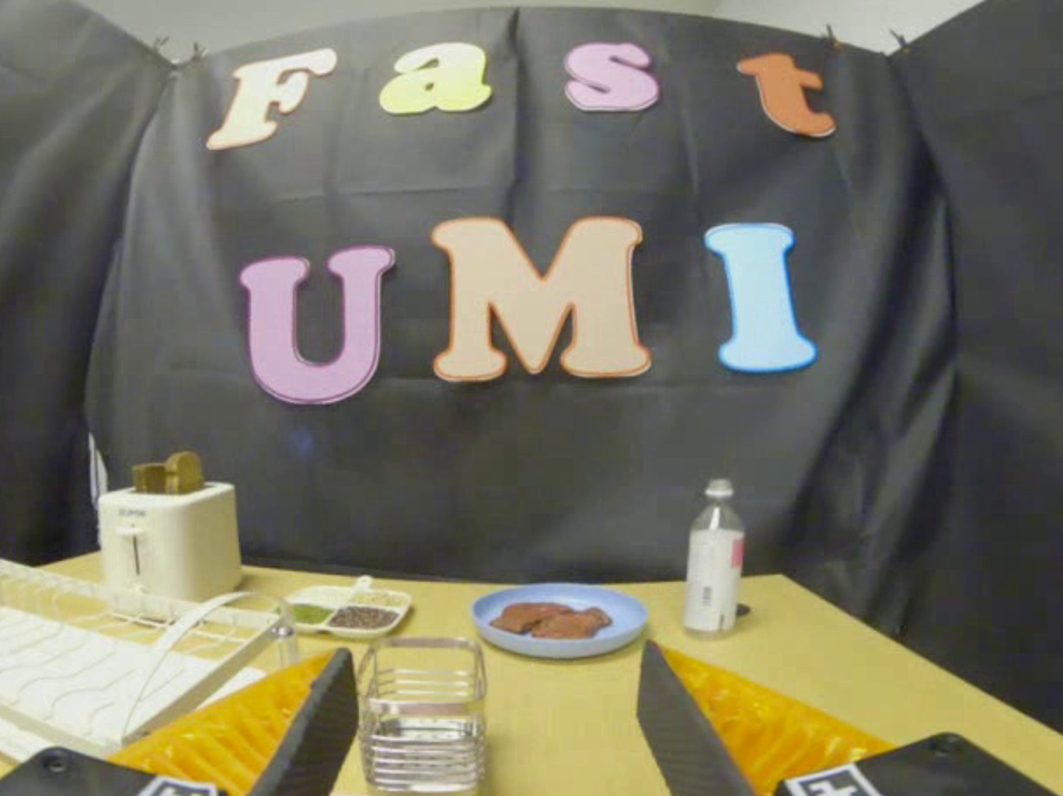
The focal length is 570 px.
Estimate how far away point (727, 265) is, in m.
0.884
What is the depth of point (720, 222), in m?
0.897
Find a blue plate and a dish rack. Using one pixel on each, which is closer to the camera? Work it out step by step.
Blue plate: pixel (555, 593), depth ≈ 69.2 cm
Dish rack: pixel (51, 662), depth ≈ 36.1 cm
Depths: 36.1 < 69.2
Closer: dish rack
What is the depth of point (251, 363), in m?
1.006
